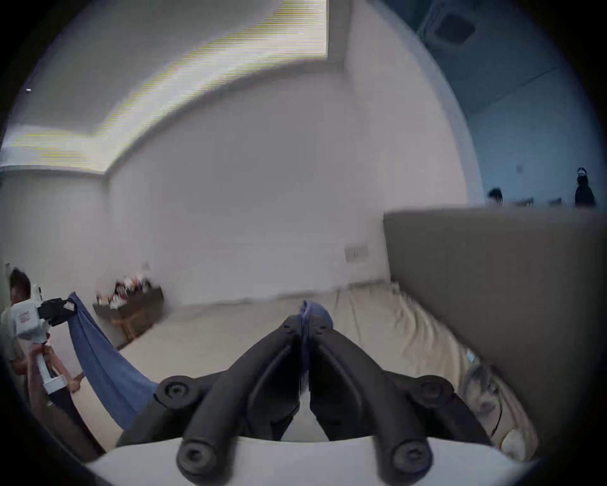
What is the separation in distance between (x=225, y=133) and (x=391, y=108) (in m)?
1.321

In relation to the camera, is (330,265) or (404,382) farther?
(330,265)

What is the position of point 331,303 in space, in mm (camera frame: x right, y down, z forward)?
(194, 412, 1188)

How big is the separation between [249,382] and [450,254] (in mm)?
753

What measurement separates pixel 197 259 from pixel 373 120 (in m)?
1.886

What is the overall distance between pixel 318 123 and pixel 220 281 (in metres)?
1.568

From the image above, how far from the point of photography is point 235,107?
1.250m

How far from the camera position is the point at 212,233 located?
142.2 centimetres

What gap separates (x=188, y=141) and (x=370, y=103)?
163.9 centimetres

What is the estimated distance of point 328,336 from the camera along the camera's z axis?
82 millimetres

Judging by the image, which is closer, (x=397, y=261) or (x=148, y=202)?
(x=397, y=261)

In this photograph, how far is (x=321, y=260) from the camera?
1.378 meters

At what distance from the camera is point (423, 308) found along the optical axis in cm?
80.1

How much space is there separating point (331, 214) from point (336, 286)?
0.573 meters

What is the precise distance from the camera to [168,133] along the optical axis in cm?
132.2

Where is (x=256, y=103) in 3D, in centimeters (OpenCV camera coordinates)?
(-41.2, -122.4, 123.4)

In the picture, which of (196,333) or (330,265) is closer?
(196,333)

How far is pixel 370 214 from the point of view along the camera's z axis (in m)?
1.302

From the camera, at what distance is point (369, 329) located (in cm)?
78.8

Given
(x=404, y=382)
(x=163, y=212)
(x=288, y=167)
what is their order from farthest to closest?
(x=163, y=212) > (x=288, y=167) > (x=404, y=382)

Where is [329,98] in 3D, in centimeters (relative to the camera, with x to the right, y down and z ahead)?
(21.8, -121.7, 118.6)

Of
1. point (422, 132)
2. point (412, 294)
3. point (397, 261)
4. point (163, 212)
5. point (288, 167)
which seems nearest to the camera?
point (422, 132)

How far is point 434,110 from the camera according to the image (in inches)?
19.99
